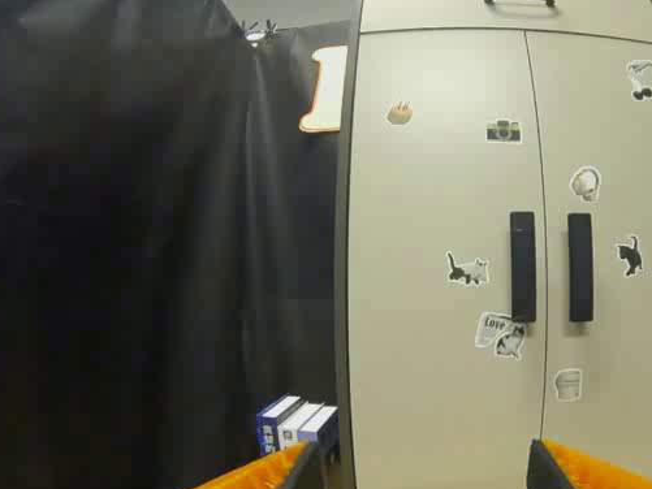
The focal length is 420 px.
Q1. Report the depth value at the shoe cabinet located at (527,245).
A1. Looks like 432 millimetres.

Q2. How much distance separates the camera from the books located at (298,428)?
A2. 617 millimetres or so.

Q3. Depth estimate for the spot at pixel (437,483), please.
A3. Close to 461 millimetres.

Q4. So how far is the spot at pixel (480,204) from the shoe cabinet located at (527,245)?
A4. Straight line: 86 millimetres.

